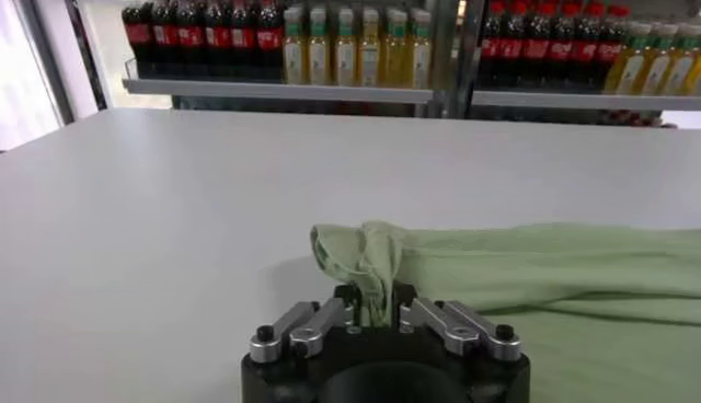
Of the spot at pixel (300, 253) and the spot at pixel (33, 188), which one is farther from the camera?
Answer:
The spot at pixel (33, 188).
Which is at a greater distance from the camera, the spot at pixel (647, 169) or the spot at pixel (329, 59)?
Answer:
The spot at pixel (329, 59).
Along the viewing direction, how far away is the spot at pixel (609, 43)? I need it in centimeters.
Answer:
101.5 cm.
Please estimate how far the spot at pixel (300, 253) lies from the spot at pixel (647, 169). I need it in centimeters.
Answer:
43.7 cm.
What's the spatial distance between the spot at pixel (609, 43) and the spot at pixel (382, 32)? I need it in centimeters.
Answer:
64.9 cm.
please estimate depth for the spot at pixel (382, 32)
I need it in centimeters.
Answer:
103.7 cm.
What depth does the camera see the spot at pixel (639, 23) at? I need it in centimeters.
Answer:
102.8 cm.
